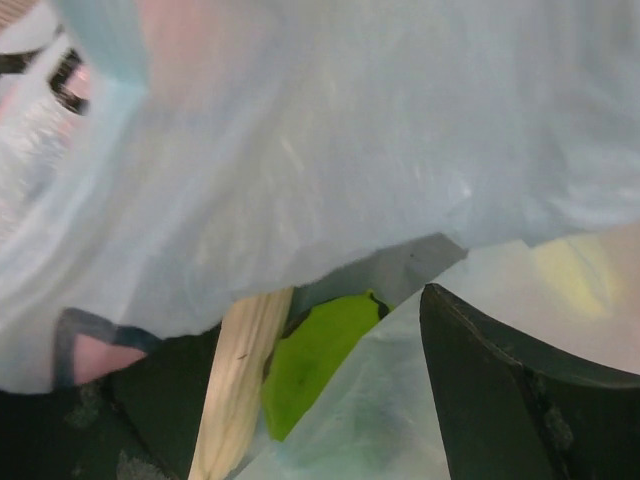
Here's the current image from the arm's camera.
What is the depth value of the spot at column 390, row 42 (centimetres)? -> About 18.9 centimetres from the camera.
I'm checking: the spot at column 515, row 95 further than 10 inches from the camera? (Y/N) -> N
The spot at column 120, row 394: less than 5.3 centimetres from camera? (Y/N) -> N
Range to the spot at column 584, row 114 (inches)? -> Its depth is about 8.1 inches.
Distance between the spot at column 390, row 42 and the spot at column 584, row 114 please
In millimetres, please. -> roughly 102 millimetres
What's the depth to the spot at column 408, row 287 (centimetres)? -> It's about 22.0 centimetres away.
